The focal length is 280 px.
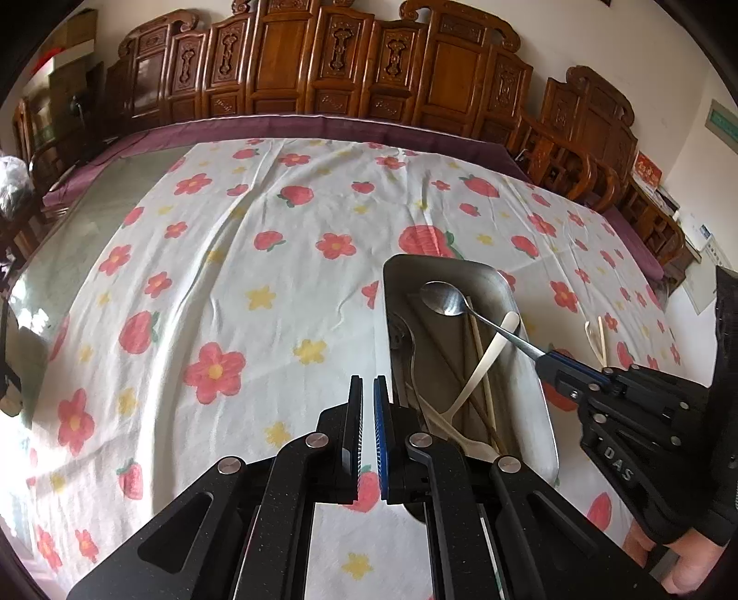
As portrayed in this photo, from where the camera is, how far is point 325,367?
0.229 m

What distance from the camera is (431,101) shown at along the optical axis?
2.928 ft

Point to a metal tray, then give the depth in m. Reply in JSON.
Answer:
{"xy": [530, 392], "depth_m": 0.194}

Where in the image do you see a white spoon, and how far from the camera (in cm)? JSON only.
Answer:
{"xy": [485, 360], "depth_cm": 21.3}

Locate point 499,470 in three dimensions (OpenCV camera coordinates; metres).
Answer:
(0.036, 0.043, 0.063)

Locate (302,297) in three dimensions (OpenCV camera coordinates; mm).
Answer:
(-63, -16, 266)

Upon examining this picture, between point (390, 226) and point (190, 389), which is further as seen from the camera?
point (390, 226)

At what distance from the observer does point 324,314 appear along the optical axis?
0.850ft

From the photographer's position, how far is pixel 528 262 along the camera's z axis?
357 millimetres

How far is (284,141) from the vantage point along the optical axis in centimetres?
47.3

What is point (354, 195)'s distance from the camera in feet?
1.239

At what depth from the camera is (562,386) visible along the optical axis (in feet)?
0.455

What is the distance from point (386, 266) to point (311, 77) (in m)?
1.097

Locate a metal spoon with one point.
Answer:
(443, 297)

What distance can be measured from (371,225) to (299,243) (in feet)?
0.305

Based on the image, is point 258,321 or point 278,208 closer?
point 258,321

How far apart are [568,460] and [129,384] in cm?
42.2

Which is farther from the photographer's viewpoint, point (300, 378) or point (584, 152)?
point (584, 152)

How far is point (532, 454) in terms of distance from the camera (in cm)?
17.7

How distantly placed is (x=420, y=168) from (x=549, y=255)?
0.272 metres
